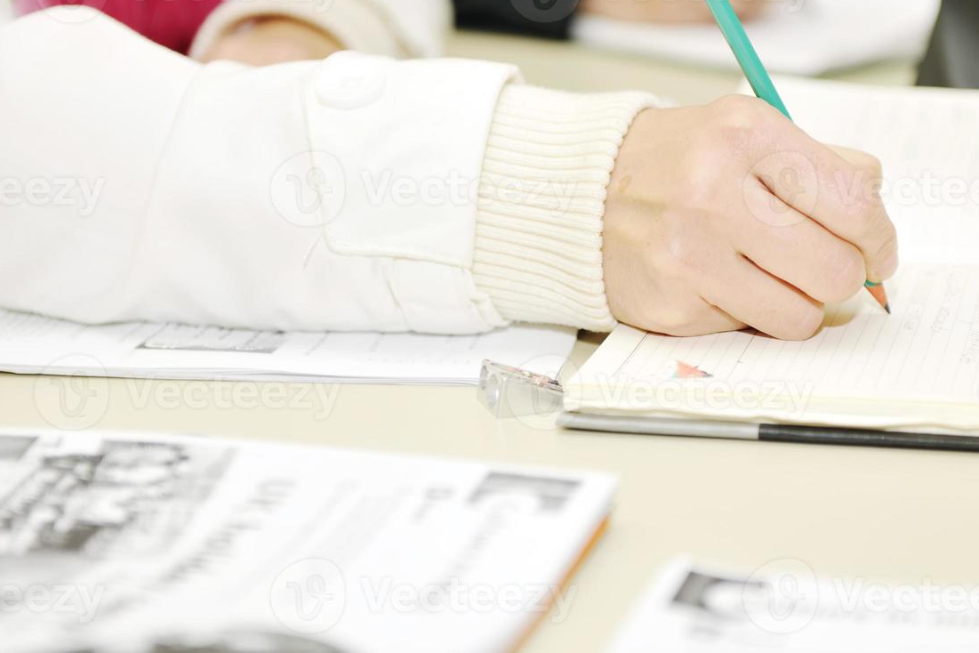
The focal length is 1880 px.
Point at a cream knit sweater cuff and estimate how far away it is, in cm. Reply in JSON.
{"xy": [549, 202], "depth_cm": 68.2}
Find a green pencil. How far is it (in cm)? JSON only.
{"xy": [738, 39], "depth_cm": 70.6}
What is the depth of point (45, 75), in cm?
70.4
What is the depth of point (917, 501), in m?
0.585
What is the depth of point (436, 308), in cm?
68.7
